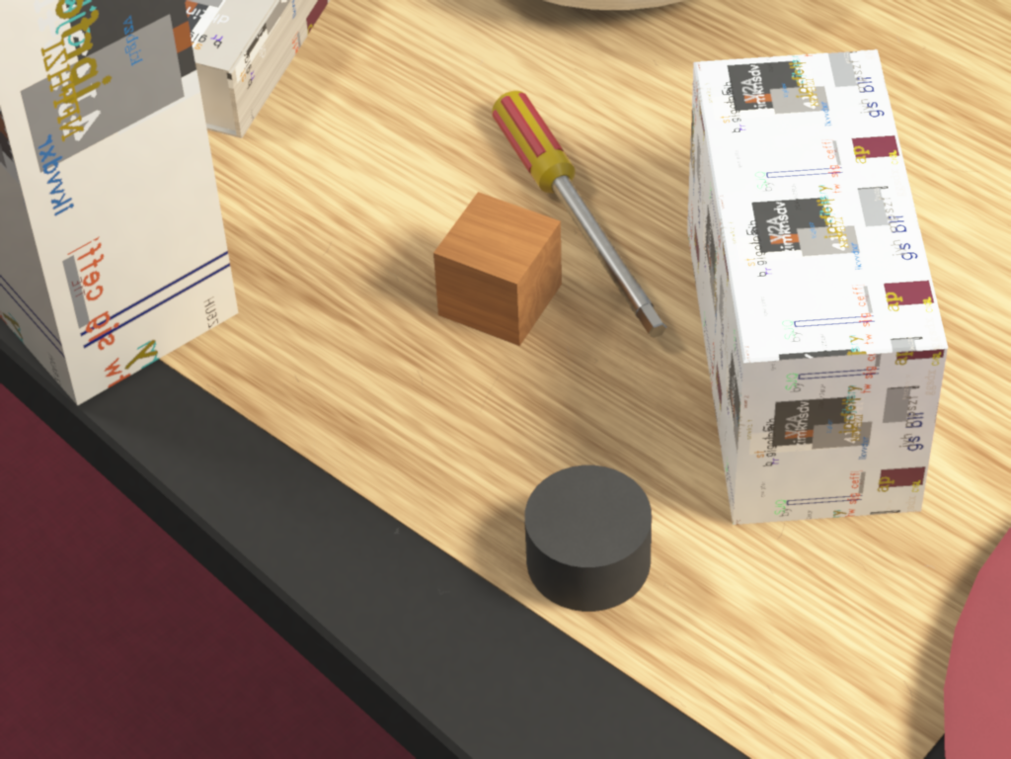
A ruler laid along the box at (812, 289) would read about 15.0 cm.
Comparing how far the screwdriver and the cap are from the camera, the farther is the screwdriver.
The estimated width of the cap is 3.8 cm.
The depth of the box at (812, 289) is 74.5 cm.
